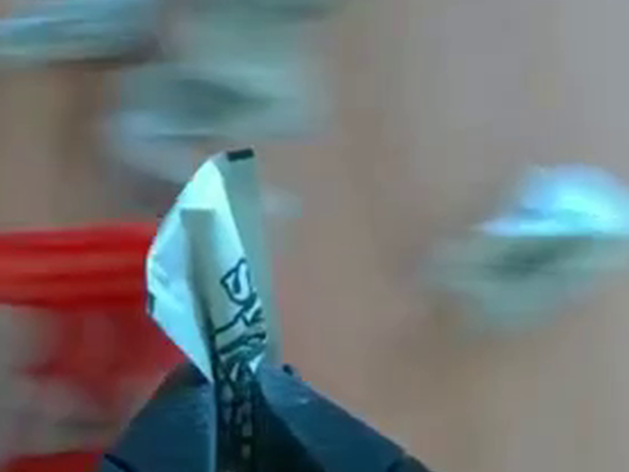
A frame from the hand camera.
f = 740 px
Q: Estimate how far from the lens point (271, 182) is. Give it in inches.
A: 9.6 in
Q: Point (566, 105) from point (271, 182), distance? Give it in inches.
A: 3.7 in
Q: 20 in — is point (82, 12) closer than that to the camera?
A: yes
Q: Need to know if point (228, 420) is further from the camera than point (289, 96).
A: no
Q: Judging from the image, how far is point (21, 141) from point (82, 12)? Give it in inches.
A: 1.9 in
